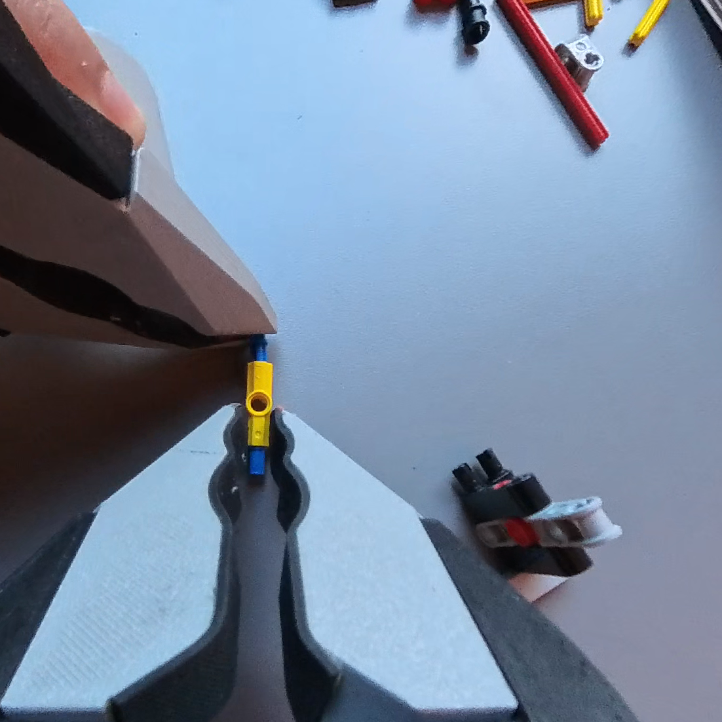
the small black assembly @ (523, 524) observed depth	130 mm
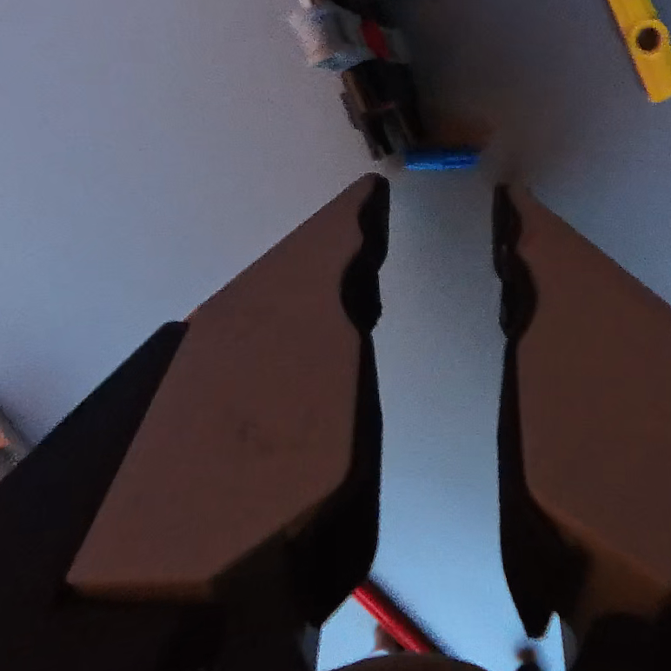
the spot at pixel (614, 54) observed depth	132 mm
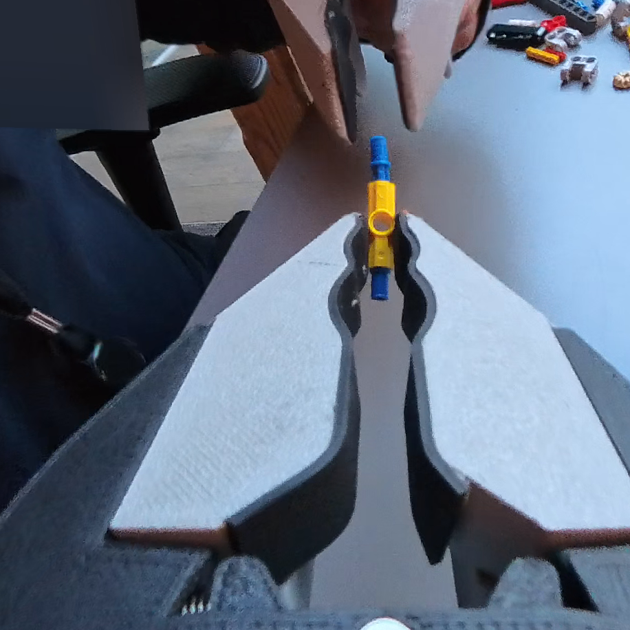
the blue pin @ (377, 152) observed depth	150 mm
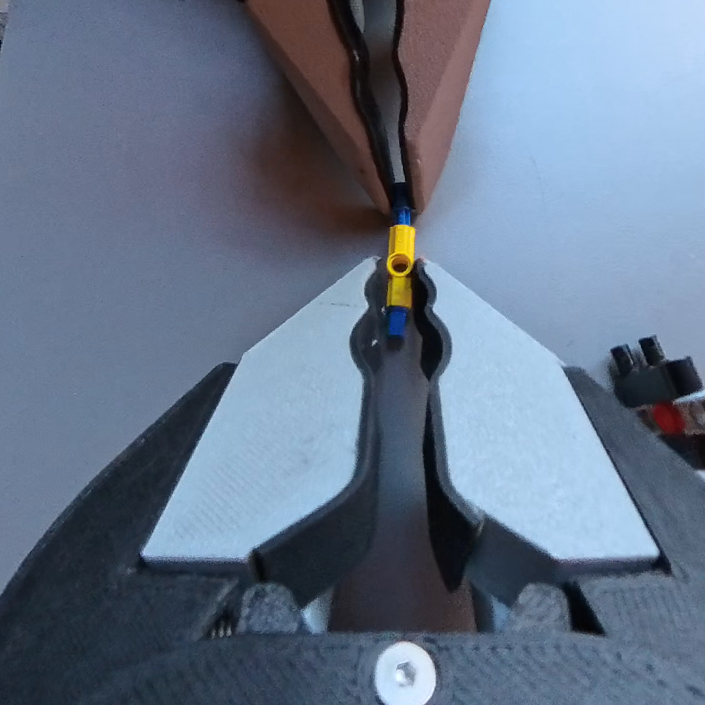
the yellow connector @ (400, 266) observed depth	147 mm
